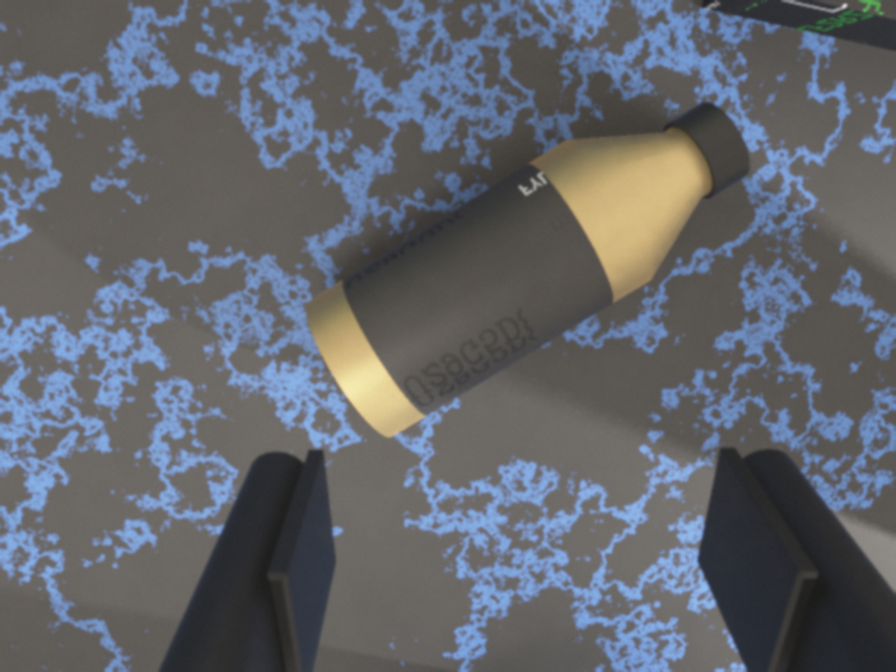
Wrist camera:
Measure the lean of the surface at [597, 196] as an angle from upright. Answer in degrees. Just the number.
66
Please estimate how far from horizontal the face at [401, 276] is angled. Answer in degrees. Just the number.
50
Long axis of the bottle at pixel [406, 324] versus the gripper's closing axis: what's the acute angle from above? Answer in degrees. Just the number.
31
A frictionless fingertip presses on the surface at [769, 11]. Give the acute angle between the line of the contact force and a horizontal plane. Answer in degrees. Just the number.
0
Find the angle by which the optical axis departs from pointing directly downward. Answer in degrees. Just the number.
15
